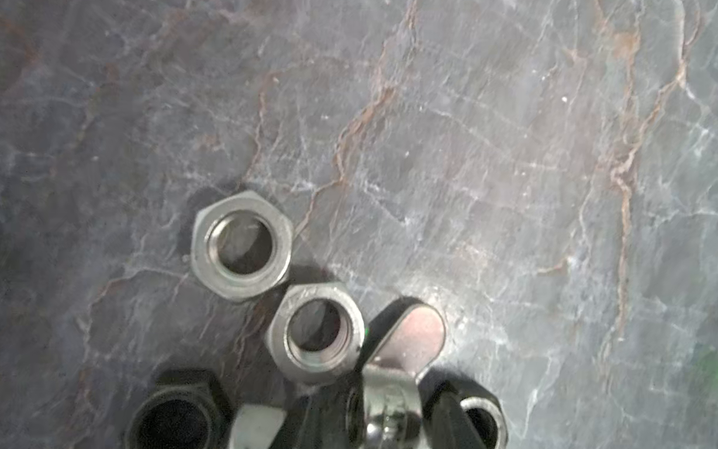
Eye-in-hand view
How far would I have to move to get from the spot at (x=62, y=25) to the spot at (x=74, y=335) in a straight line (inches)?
Approx. 2.9in.
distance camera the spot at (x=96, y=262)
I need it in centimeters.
Approx. 10.1cm.
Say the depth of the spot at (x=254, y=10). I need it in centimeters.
Approx. 10.9cm.
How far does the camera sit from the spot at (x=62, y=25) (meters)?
Approx. 0.099m.
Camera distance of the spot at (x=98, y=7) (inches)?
Approx. 4.0in.
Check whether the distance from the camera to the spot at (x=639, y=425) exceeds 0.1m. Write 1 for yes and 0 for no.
1
